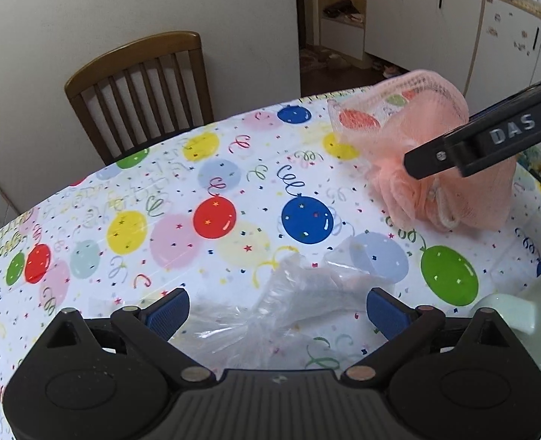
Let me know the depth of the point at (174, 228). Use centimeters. I'd estimate 21.2 centimeters.
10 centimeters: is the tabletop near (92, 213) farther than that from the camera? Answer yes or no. yes
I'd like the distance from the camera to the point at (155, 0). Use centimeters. About 60.0 centimeters from the camera.
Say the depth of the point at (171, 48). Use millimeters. It's 673 millimeters away.
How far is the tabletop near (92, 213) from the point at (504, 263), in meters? Close to 0.363 meters.
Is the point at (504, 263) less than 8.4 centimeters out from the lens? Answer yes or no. no
